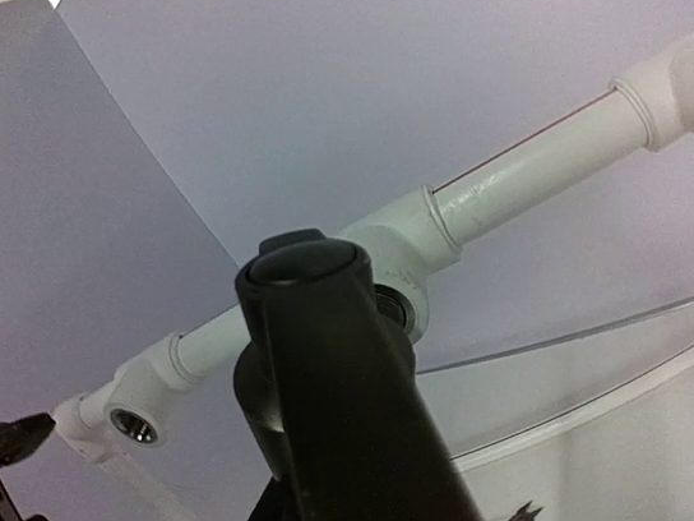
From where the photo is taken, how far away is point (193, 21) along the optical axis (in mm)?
529

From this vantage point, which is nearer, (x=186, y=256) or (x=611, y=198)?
(x=611, y=198)

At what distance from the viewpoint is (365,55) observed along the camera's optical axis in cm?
48.0

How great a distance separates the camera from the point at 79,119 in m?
0.597

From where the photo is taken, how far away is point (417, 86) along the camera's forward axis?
0.480m

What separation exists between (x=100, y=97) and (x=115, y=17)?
14.2 centimetres

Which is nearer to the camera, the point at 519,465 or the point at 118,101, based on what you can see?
the point at 519,465

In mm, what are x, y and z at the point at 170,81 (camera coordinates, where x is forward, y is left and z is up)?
(599, 273, 274)

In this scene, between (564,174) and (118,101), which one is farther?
(118,101)

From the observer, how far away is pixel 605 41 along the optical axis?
36.7 centimetres

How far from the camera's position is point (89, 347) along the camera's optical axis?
525 millimetres

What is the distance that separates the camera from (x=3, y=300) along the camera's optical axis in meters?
0.446

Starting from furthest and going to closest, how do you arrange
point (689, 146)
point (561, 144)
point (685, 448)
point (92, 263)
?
point (92, 263)
point (689, 146)
point (685, 448)
point (561, 144)

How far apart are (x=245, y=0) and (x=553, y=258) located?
1.724 feet

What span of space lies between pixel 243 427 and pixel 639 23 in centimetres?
78.0

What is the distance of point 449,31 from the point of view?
1.409 ft

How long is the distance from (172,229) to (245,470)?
1.357 feet

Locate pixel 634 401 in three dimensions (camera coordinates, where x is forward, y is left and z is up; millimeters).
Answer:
(419, -335, -166)

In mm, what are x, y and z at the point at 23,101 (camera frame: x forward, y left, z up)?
(522, 502, 243)

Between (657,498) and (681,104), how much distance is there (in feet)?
1.302

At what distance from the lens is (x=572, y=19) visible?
0.369 metres

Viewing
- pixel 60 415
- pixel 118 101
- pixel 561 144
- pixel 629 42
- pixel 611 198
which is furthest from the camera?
pixel 118 101

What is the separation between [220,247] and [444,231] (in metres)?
0.654
